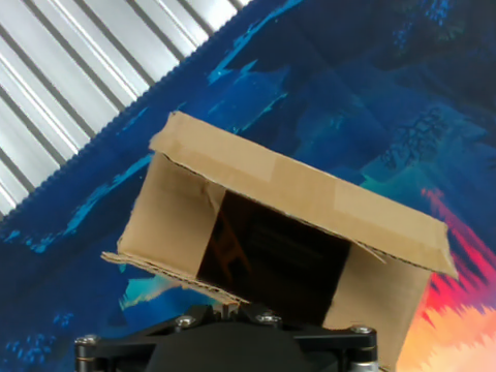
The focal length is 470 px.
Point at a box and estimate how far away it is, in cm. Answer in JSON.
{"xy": [270, 234], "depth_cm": 43.8}
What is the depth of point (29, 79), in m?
0.472
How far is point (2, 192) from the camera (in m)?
0.462
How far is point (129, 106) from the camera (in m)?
0.471
